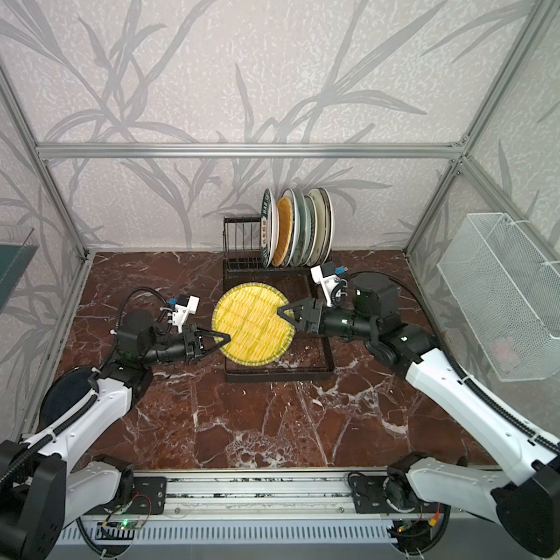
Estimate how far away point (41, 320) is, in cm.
104.0
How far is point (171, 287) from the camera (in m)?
1.146
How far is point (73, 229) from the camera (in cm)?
118.6
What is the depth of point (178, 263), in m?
1.217
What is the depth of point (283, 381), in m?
0.937
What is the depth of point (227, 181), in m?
1.075
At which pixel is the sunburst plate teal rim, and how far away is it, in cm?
(325, 197), 81.2 cm
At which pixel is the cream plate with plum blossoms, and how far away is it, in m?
(325, 215), 0.792 m
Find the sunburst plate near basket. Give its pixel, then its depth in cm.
(316, 192), 84.8 cm
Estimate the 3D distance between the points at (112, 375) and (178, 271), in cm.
61.6
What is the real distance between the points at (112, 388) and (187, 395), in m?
0.358
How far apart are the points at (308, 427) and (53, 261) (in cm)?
91.6
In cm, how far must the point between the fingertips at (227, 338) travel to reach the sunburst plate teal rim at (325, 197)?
40.3
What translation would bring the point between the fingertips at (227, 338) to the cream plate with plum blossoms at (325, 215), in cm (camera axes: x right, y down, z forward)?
22.5, -27.6, 4.9
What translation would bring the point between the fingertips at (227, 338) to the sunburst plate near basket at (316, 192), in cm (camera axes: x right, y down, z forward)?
21.7, -34.3, 10.5
